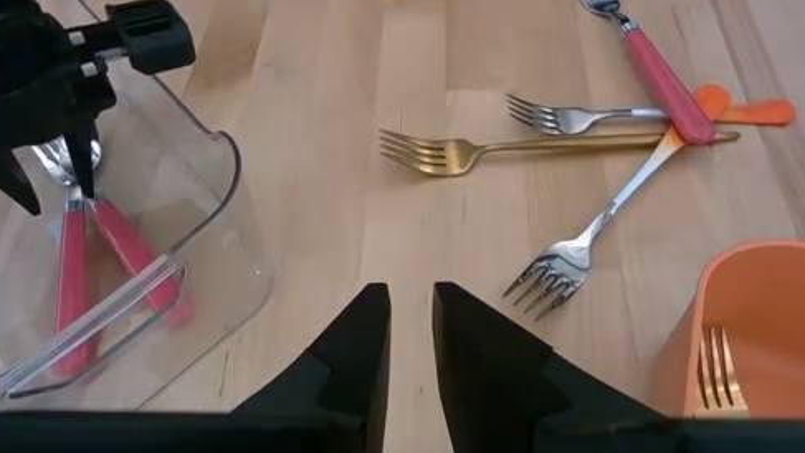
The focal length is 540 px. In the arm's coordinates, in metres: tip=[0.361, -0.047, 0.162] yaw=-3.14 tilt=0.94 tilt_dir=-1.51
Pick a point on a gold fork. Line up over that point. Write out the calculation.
Gold fork: pixel (437, 156)
Where the gripper would land: (412, 451)
Gap right in the picture ~ 0.024 m
Gap up in the picture ~ 0.166 m
Picture right, in the arm's axes = (cos(yaw), sin(yaw)) = (cos(-3.14), sin(-3.14)) = (-1.000, -0.002)
Picture up, in the arm's axes = (-sin(yaw), cos(yaw)) = (0.002, -1.000)
Move = gap right * picture right + gap up * picture up = 0.024 * (-1.000, -0.002) + 0.166 * (0.002, -1.000) = (-0.024, -0.166) m
Goal = tip + move = (0.361, -0.047) + (-0.024, -0.166) = (0.337, -0.213) m
Length of the move = sqrt((-0.024)**2 + (-0.166)**2) = 0.168 m
Already lined up (within 0.02 m)? 0.168 >= 0.02, so no
